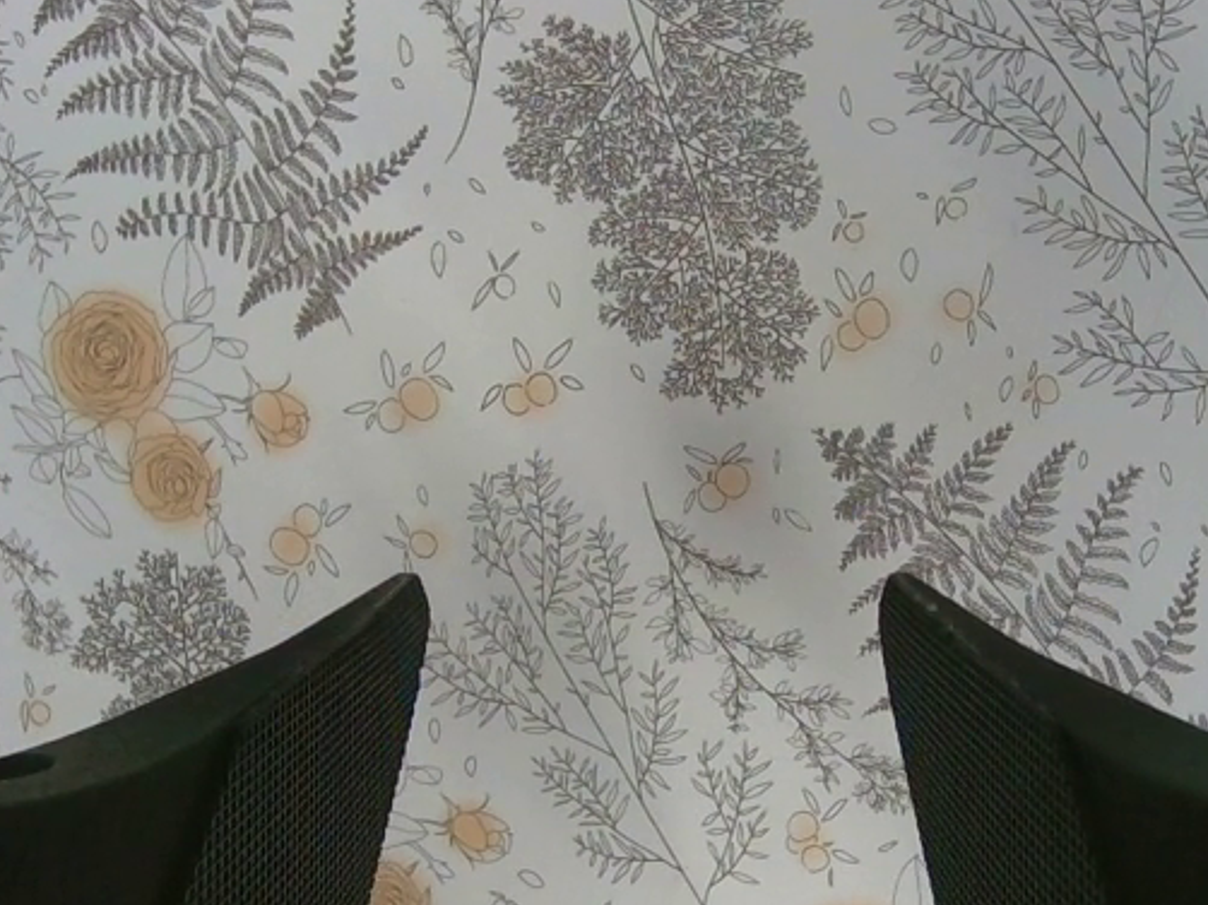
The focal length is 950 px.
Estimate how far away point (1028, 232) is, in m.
0.26
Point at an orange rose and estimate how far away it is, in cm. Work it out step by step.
Pixel: (107, 347)
Edges: (107, 292), (107, 420)
Span in the image = 420 - 292 = 128 px
True span ≈ 3.9 cm
Depth = focal length * true span / span in the image = 950 * 3.9 / 128 = 28.9 cm
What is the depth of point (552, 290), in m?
0.27
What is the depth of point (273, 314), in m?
0.28
